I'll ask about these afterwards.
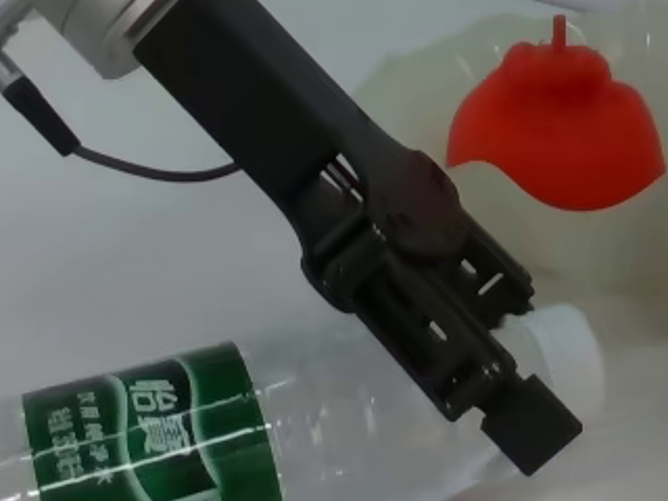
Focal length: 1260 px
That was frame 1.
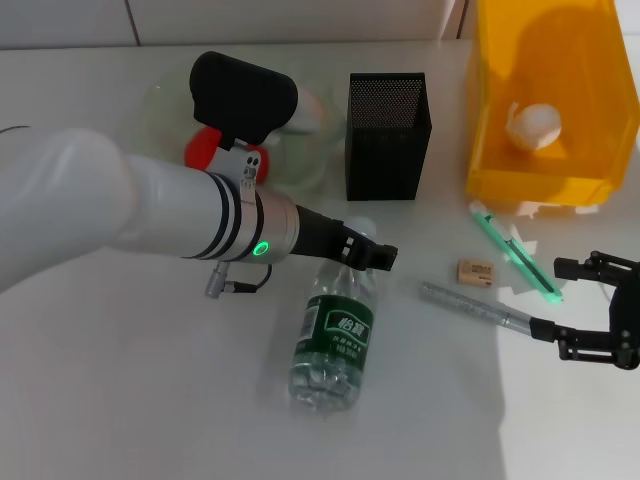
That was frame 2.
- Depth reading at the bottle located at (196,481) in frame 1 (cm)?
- I'd estimate 29.9 cm.
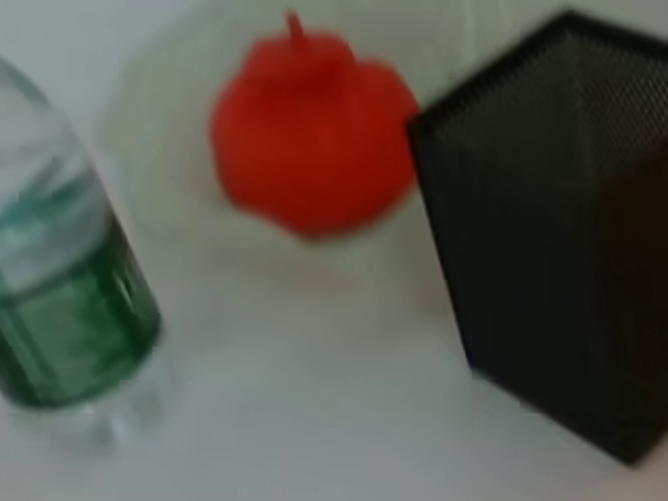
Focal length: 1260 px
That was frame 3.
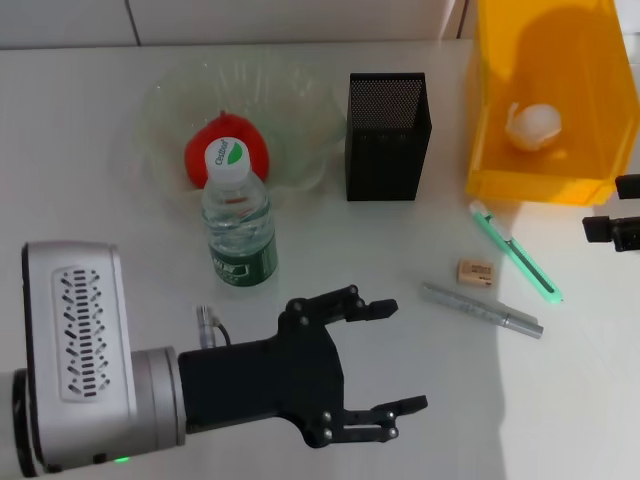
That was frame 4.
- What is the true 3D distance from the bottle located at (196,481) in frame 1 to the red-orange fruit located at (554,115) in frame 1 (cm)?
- Somewhere around 23.1 cm.
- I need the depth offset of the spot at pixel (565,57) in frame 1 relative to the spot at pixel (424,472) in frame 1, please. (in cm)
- by 15.2 cm
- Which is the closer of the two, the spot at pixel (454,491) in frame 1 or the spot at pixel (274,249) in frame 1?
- The spot at pixel (454,491) in frame 1 sits closer.
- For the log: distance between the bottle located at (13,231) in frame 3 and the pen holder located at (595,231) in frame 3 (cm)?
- Around 17.8 cm.
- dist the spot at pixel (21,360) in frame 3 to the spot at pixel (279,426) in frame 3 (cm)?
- Approximately 8.7 cm.
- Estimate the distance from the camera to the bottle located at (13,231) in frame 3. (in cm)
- It's roughly 39.1 cm from the lens.
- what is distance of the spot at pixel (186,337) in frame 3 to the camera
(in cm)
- Around 48.0 cm.
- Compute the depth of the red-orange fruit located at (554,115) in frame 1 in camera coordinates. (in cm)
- The camera is 47.1 cm from the red-orange fruit located at (554,115) in frame 1.
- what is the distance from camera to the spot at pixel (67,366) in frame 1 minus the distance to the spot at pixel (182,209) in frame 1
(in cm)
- About -11.7 cm.
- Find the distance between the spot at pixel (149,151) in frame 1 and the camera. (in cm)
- 64.1 cm, roughly.
